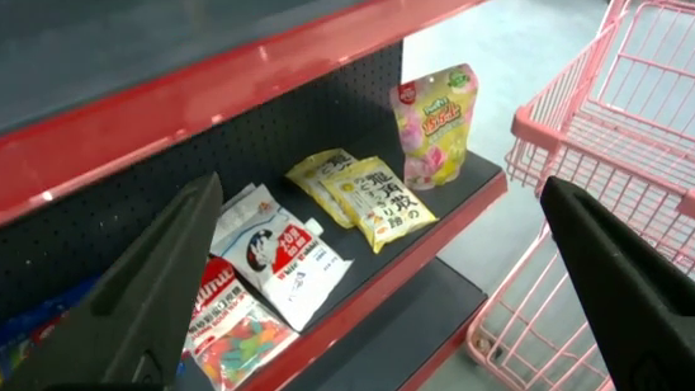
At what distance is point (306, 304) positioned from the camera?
1.871 feet

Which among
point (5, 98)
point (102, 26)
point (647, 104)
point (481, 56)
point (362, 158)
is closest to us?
point (5, 98)

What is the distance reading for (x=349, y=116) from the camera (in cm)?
81.6

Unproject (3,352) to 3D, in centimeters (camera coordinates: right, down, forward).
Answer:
(-42.5, 19.3, 51.1)

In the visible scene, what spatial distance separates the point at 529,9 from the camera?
251.8 cm

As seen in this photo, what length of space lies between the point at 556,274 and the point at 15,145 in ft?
3.856

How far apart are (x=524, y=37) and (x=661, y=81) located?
27.67 inches

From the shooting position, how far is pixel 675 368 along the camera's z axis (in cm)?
7.2

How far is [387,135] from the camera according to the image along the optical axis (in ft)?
2.803

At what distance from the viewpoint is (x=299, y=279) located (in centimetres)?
58.2

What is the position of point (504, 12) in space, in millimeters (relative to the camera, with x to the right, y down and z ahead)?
(944, -1103, 2518)

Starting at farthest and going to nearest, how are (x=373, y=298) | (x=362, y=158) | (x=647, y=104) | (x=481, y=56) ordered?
(x=481, y=56) → (x=647, y=104) → (x=362, y=158) → (x=373, y=298)

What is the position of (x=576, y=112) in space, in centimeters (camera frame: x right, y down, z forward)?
(42.8, -15.5, 77.4)

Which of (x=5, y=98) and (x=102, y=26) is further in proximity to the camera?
(x=102, y=26)

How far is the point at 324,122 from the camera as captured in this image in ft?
2.557

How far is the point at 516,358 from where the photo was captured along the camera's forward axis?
3.109 feet

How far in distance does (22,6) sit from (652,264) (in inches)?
19.71

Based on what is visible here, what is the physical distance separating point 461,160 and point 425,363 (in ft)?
1.455

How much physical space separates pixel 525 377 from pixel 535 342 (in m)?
0.095

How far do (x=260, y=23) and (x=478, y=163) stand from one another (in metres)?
0.577

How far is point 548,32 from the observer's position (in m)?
2.342

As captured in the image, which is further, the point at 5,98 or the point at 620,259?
the point at 5,98

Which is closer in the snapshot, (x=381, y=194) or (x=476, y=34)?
(x=381, y=194)
